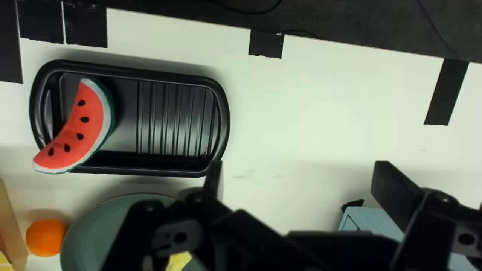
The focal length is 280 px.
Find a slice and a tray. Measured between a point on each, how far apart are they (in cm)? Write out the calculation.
Slice: pixel (81, 130), depth ~ 34.5 cm
Tray: pixel (173, 117), depth ~ 40.5 cm
Difference across the image ~ 10.3 cm
Depth difference = 40.5 - 34.5 = 6.0 cm
Distance = sqrt(difference across the image**2 + depth difference**2) = sqrt(10.3**2 + 6.0**2) = 11.9 cm
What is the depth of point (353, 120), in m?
0.457
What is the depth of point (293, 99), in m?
0.428
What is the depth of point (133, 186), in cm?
43.8
